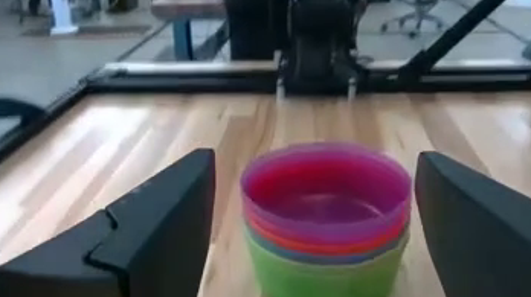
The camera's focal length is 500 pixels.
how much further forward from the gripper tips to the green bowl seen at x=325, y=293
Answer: 0.155m.
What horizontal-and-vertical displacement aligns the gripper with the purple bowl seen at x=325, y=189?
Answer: Right by 0.026m, then down by 0.154m.
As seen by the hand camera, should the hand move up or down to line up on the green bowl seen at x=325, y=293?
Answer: Down.
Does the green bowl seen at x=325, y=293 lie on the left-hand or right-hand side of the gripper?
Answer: Right.
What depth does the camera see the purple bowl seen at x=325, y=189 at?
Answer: 0.394m.
